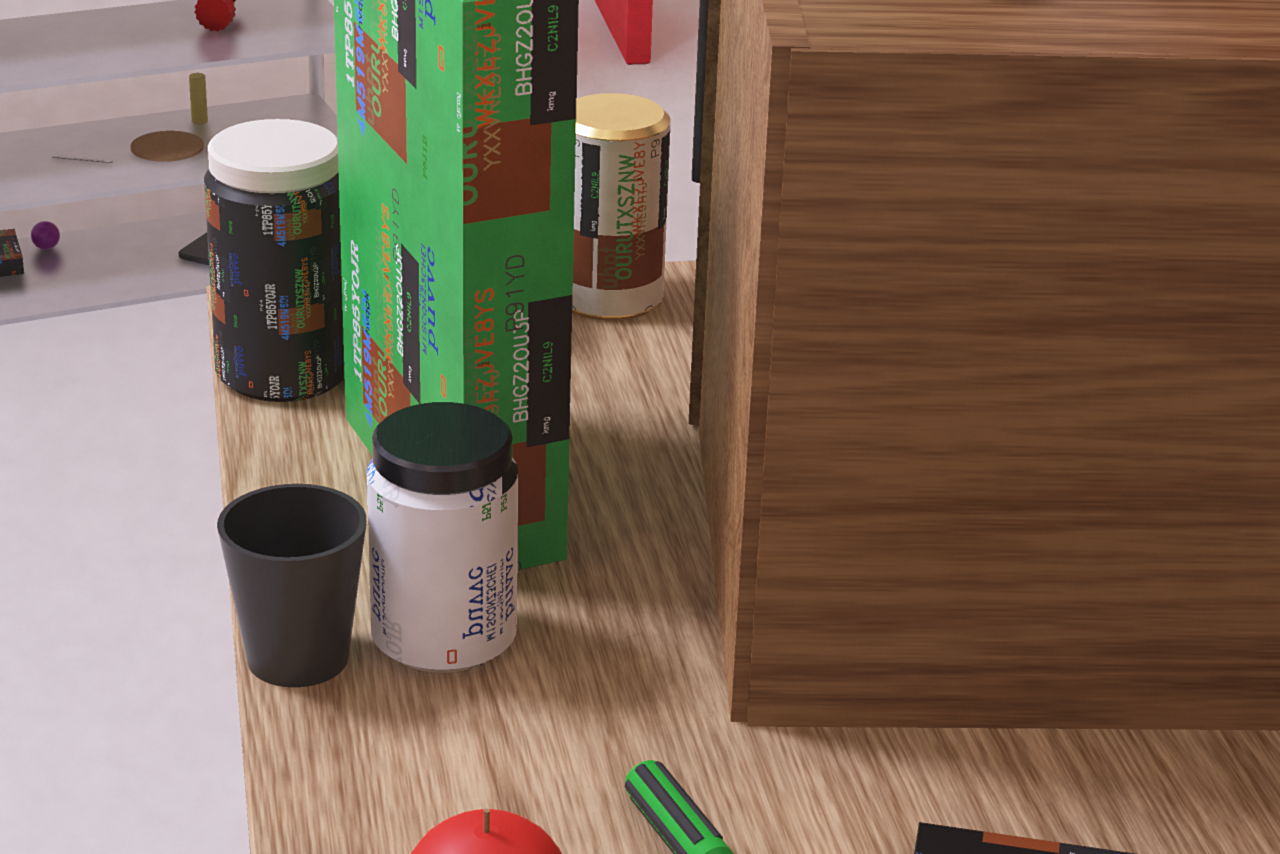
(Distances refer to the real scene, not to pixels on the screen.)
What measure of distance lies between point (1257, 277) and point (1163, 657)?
19.0cm

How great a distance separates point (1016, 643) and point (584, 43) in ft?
9.757

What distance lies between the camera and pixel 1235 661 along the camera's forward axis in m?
1.112

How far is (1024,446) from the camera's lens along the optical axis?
1.053 metres

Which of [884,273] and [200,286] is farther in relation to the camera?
[200,286]

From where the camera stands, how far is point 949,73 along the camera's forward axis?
96.9 centimetres

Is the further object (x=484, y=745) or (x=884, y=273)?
(x=484, y=745)

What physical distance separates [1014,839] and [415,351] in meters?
0.393

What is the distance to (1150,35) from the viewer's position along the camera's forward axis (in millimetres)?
991

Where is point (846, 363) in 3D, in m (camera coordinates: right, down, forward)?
(0.086, -0.027, 1.031)

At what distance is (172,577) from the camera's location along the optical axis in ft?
8.402

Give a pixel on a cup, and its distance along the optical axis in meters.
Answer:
(294, 593), 1.102 meters

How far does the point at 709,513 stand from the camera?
1270 mm

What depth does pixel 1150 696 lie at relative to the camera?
3.673ft

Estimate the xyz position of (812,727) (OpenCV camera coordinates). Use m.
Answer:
(0.078, 0.137, 1.121)

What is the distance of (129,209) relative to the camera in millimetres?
3359

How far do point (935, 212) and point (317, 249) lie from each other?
1.456ft

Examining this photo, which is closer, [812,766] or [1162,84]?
[1162,84]
